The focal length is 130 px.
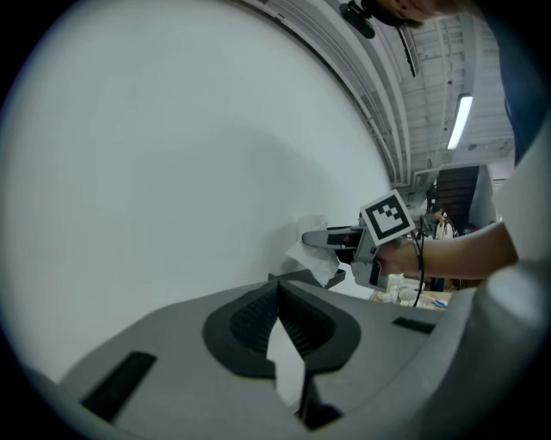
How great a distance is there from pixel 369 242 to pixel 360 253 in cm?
2.3

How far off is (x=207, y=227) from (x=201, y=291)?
4.04 inches

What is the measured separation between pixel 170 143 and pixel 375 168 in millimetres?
1611

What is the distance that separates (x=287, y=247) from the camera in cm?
28.6

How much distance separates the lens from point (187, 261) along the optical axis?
0.537 feet

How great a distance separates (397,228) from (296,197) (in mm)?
218

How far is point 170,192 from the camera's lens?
154 millimetres

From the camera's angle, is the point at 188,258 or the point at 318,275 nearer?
the point at 188,258

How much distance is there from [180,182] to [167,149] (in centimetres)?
5.7

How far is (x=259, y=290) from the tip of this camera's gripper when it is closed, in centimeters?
2.9

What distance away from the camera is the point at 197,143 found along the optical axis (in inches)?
6.93

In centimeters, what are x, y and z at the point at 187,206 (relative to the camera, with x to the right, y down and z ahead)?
(-13.0, -1.9, 16.9)

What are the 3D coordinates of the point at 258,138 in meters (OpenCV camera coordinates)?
(-0.037, -0.174, 0.251)

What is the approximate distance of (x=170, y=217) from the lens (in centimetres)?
15.3

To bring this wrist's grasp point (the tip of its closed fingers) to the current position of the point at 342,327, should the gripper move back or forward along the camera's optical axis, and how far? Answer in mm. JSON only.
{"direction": "back", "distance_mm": 64}

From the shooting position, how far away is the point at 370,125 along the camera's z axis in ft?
4.241

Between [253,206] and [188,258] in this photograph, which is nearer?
[188,258]

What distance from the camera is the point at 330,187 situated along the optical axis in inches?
16.60

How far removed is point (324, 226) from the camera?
26.4cm

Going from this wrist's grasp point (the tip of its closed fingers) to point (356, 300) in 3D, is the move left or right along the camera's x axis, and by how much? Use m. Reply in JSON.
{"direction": "right", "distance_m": 0.043}

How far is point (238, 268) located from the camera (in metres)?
0.213

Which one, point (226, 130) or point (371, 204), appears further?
point (226, 130)

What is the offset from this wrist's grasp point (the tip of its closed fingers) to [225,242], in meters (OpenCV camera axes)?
(-0.091, -0.015, 0.092)

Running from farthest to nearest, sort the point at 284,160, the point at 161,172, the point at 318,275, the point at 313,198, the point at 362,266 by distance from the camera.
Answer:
the point at 313,198, the point at 284,160, the point at 318,275, the point at 362,266, the point at 161,172

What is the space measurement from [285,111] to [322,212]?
1.055 feet

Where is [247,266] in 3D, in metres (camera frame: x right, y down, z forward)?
(-0.052, 0.086, 0.223)

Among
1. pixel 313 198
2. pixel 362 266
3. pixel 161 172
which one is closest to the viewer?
pixel 161 172
